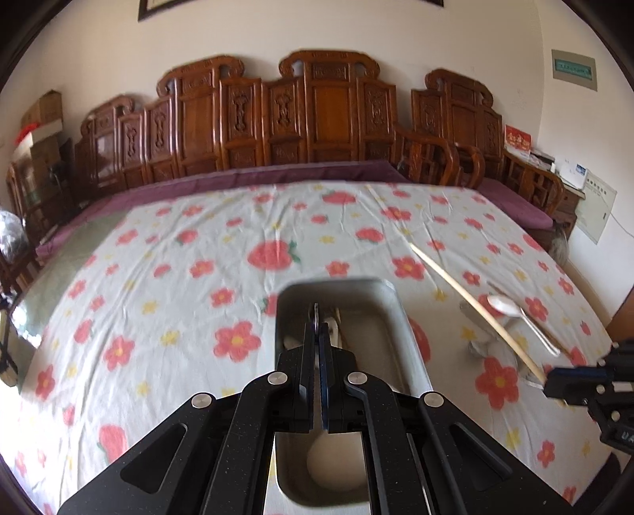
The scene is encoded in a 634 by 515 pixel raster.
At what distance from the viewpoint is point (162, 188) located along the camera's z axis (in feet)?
3.291

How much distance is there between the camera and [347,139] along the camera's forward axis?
43.47 inches

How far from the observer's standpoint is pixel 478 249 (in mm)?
392

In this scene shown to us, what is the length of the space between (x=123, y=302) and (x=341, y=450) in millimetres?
360

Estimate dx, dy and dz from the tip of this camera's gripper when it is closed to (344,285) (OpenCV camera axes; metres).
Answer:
(0.029, -0.018, 0.127)

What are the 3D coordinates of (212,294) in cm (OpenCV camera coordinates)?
(-14.1, 3.3, 30.9)

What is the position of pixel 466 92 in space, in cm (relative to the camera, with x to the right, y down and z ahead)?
(89.7, -105.8, 95.1)

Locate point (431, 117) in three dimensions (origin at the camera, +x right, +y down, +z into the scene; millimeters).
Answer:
(641, -849, 1058)

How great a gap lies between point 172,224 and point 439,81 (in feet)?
4.897

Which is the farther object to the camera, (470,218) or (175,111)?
(175,111)

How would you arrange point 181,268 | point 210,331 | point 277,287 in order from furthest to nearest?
point 181,268 > point 277,287 > point 210,331

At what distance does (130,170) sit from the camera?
3.404 ft

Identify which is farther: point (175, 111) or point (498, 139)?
point (498, 139)

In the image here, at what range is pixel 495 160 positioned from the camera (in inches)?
44.65

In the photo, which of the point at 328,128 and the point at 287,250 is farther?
the point at 328,128

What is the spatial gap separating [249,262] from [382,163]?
3.383 ft

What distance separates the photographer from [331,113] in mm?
1041

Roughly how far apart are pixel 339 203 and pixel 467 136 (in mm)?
1216

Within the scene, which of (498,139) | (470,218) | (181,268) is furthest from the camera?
(498,139)

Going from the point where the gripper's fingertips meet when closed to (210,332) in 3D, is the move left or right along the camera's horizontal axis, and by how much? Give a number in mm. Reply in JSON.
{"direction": "left", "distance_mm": 124}

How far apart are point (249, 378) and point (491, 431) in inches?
10.07

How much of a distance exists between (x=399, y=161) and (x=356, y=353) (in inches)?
43.16

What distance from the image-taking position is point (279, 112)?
40.26 inches

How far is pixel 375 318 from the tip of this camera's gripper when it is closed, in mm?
161

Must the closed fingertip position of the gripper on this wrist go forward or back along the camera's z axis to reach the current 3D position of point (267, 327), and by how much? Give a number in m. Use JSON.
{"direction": "forward", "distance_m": 0.139}

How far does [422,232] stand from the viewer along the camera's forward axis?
1.406 feet

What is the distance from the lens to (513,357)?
0.216 m
